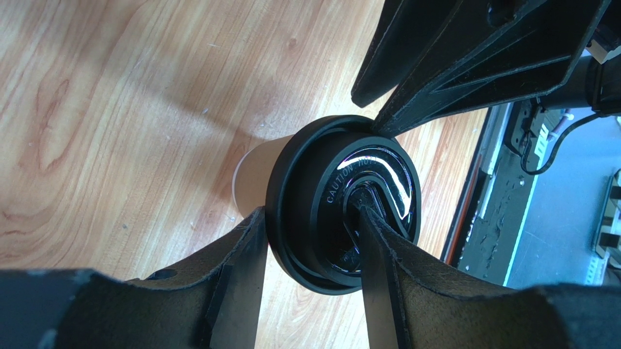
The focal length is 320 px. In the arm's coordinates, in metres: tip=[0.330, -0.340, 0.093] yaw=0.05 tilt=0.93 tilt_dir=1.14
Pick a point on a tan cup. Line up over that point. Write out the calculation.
Tan cup: pixel (253, 171)
Where the gripper would land: (313, 217)
Gap right in the image ≈ -0.011 m
Gap up in the image ≈ 0.020 m
Image right, in the arm's axes = (cos(yaw), sin(yaw)) = (cos(0.05), sin(0.05)) = (0.999, 0.050)
Image up, in the arm's axes = (-sin(yaw), cos(yaw)) = (-0.050, 0.999)
Move = gap right × image right + gap up × image up = -0.011 × (0.999, 0.050) + 0.020 × (-0.050, 0.999) = (-0.012, 0.019) m
Goal = tip + move = (0.330, -0.340) + (-0.012, 0.019) = (0.318, -0.321) m
Length of the move = √((-0.012)² + 0.019²) = 0.022 m
Already lined up (within 0.02 m)? 0.022 ≥ 0.02, so no
